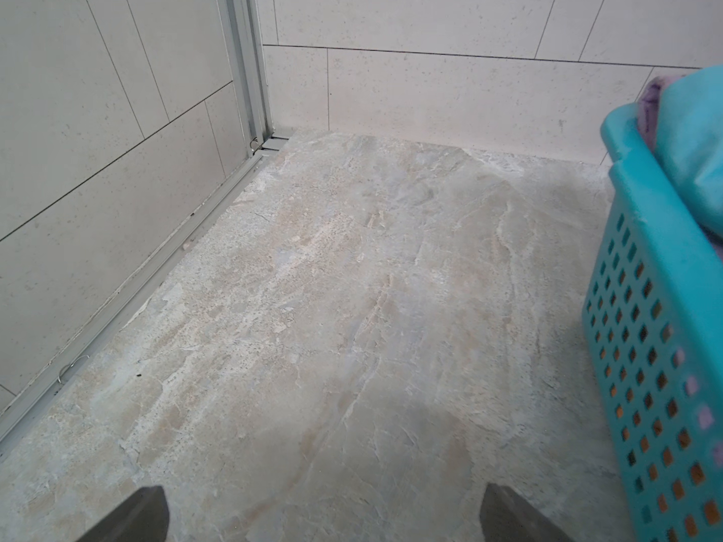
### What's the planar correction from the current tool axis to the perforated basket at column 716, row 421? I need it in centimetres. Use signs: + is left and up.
(-10.8, 1.5)

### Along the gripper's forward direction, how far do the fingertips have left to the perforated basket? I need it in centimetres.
0.8

